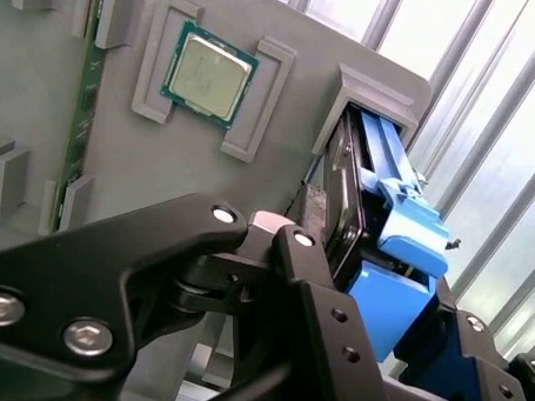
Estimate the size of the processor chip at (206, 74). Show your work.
Physical size ~ 3.7 cm
Opposite edges: (173, 57), (244, 93)
Size in the image = sqrt((244 - 173)**2 + (93 - 57)**2) = 80 px
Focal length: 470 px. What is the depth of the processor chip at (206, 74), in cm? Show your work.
Depth = focal length * physical size / size in the image = 470 * 3.7 / 80 = 21.7 cm
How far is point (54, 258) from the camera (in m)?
0.075
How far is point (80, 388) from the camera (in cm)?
6.1
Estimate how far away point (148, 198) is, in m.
0.269
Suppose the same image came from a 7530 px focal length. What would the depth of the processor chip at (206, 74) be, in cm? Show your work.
Depth = focal length * physical size / size in the image = 7530 * 3.7 / 80 = 348.3 cm
